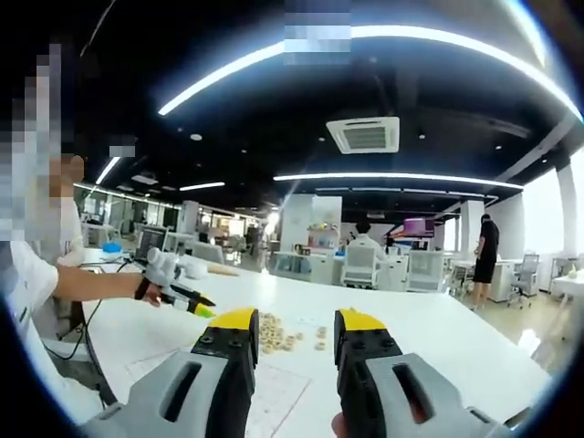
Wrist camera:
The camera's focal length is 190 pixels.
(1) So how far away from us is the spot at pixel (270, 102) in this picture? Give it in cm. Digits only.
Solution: 232.2
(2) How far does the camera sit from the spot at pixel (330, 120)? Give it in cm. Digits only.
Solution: 233.7
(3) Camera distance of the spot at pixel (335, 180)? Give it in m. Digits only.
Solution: 4.752
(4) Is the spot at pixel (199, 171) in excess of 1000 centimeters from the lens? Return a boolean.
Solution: false
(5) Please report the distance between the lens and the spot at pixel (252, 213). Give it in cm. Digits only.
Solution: 487.6
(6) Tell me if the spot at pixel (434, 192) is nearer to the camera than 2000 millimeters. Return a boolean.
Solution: false
